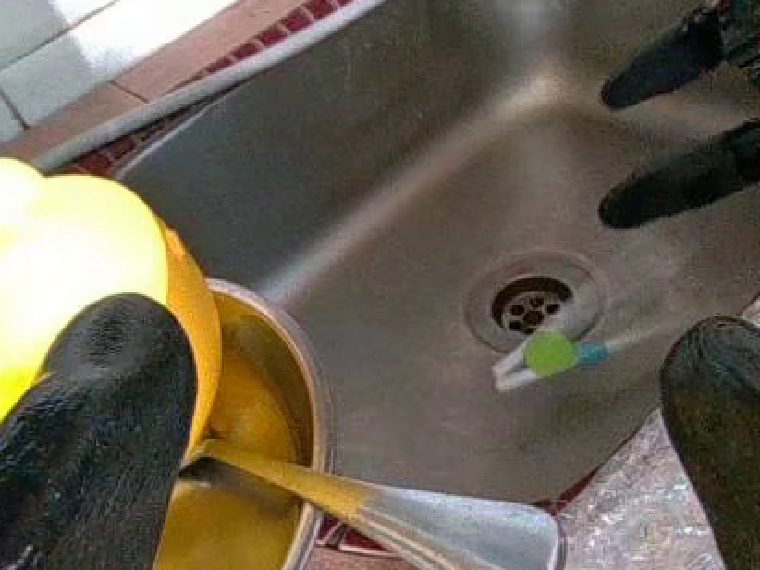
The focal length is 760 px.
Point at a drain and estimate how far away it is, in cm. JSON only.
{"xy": [527, 289], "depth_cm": 48.2}
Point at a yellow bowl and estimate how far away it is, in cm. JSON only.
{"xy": [17, 247], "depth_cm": 23.9}
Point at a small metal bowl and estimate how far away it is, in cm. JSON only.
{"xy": [235, 543], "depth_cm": 20.2}
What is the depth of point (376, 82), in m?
0.504
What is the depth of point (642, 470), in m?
0.176
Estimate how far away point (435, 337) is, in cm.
47.4
